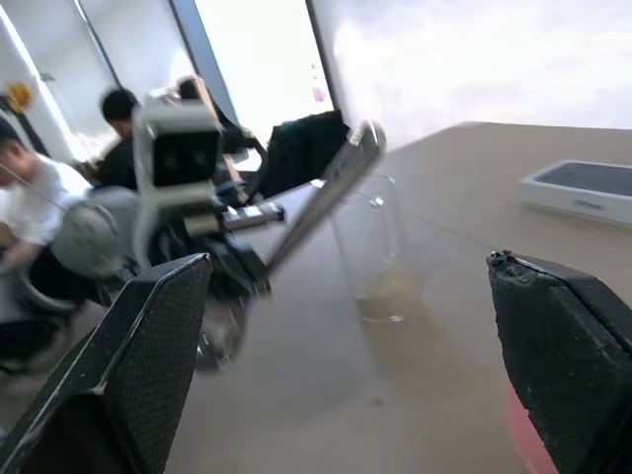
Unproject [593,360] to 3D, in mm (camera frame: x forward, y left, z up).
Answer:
(61, -45, -20)

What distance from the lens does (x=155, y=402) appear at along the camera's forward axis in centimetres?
6.7

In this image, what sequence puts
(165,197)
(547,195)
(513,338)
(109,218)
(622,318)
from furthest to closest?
(547,195)
(109,218)
(165,197)
(513,338)
(622,318)

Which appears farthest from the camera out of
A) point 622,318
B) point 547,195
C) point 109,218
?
point 547,195

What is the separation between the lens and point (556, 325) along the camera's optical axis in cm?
7.0

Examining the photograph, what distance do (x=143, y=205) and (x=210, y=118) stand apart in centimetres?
7.1

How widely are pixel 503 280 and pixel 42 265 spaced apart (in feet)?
1.29

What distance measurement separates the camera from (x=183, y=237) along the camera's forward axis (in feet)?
0.79

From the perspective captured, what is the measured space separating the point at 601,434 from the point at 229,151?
0.794 ft

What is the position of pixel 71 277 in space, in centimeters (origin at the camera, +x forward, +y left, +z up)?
(35.2, 21.9, -3.8)

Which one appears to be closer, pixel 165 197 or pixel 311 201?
pixel 311 201

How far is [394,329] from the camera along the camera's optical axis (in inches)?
14.10

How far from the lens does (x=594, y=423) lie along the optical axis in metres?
0.06

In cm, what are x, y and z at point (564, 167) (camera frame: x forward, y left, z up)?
(47.7, -31.3, 8.6)

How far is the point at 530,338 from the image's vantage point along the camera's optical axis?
0.08 metres

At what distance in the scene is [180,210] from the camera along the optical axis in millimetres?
249

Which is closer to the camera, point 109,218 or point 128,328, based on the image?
point 128,328

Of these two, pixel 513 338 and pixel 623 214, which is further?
pixel 623 214

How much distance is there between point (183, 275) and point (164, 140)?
0.565 ft

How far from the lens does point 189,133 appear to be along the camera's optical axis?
0.24m

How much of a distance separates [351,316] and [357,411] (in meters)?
0.11

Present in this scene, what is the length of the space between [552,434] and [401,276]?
0.32 m

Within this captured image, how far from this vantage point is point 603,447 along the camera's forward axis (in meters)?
0.06
